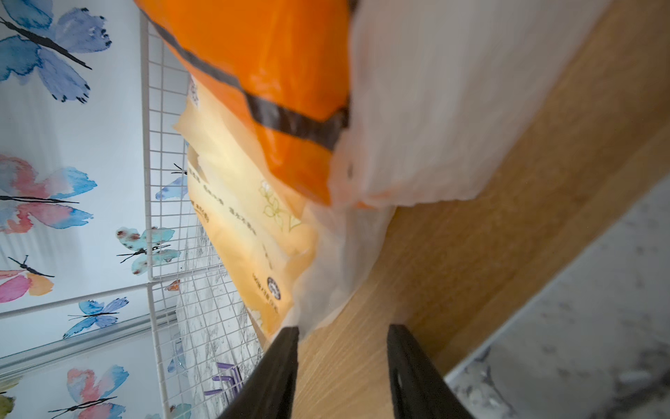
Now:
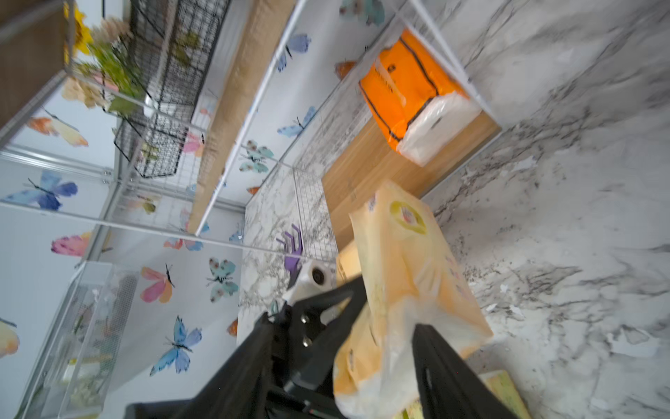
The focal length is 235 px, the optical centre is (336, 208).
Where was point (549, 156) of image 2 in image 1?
out of view
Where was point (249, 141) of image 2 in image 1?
[120, 233]
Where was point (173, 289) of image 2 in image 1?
out of view
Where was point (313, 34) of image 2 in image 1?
[98, 1]
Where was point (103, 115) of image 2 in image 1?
out of view
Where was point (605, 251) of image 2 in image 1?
out of view
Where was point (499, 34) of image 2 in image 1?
out of view
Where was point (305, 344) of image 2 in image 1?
out of view
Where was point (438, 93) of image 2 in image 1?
out of view
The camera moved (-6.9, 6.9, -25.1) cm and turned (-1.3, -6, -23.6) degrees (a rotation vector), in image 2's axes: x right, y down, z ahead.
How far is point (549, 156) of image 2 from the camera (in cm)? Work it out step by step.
Match in image 1: out of view, so can't triangulate
Depth ≈ 22.9 cm
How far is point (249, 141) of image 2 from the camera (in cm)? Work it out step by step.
Match in image 1: (120, 233)
Lens distortion: small
Without the rotation = (120, 233) rotated by (1.3, 6, 23.6) degrees = (169, 149)
Parallax in x = 169 − 249 = -80 px
Pixels from centre = 169 − 336 = -167 px
Depth = (focal length × move right − pixels from centre × move ahead) ÷ parallax = (235 × (-6.9) − (-167) × (-25.1)) ÷ (-80) = (-1621.5 − 4191.7) ÷ (-80) = -5813.2 ÷ (-80) = 72.7 cm
